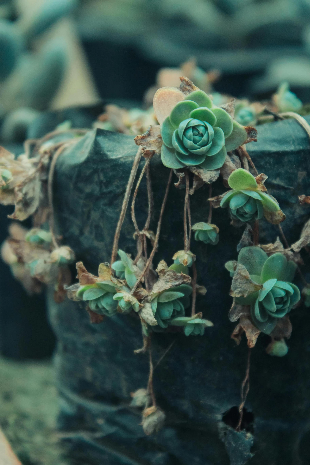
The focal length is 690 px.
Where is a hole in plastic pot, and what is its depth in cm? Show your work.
Location: (235, 417)
Opposite edges: (224, 414), (253, 423)
Size in pixels = sqrt((253 - 224)^2 + (423 - 414)^2) = 30 px
Physical size: about 1.6 cm
Depth = focal length * physical size / size in pixels = 690 * 1.6 / 30 = 36.8 cm
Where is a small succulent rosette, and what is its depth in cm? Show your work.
Location: (194, 129)
Opposite edges: (154, 100), (225, 152)
Size in pixels = sqrt((225 - 154)^2 + (152 - 100)^2) = 88 px
Physical size: about 4.2 cm
Depth = focal length * physical size / size in pixels = 690 * 4.2 / 88 = 32.9 cm
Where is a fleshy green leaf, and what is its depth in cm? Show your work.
Location: (236, 137)
Opposite edges: (229, 151), (241, 124)
Size in pixels = sqrt((241 - 229)^2 + (151 - 124)^2) = 30 px
Physical size: about 1.4 cm
Depth = focal length * physical size / size in pixels = 690 * 1.4 / 30 = 32.2 cm
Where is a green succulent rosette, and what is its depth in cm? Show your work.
Location: (271, 288)
Opposite edges: (261, 249), (271, 330)
Size in pixels = sqrt((271 - 261)^2 + (330 - 249)^2) = 82 px
Physical size: about 3.9 cm
Depth = focal length * physical size / size in pixels = 690 * 3.9 / 82 = 32.8 cm
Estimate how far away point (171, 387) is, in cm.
36.9
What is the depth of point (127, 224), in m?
0.35
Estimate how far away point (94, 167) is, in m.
0.36
